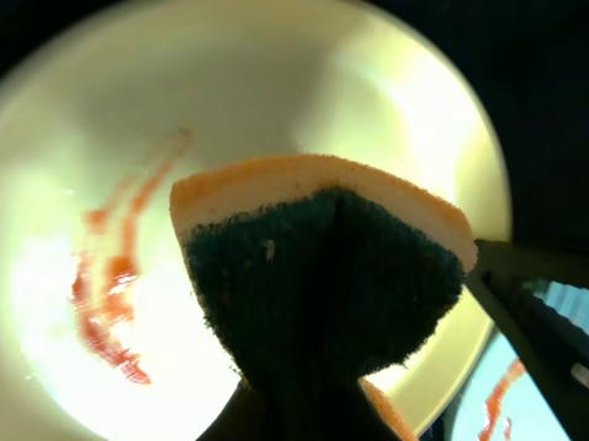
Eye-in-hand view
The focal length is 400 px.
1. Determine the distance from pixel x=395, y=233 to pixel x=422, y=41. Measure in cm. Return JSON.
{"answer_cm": 10.2}
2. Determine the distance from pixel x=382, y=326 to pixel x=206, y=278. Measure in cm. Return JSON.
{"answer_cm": 3.0}
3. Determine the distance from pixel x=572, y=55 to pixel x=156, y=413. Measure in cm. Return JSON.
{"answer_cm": 21.6}
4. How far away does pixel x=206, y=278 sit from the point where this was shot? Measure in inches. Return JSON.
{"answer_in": 2.5}
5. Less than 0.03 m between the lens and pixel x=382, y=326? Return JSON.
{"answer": false}
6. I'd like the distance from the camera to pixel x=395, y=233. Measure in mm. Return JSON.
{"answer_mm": 64}
